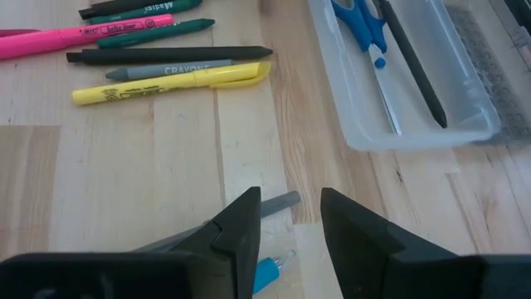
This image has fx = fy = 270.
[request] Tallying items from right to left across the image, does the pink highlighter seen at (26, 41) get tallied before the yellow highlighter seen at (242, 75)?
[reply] no
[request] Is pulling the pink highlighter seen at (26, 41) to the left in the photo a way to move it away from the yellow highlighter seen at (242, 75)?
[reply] yes
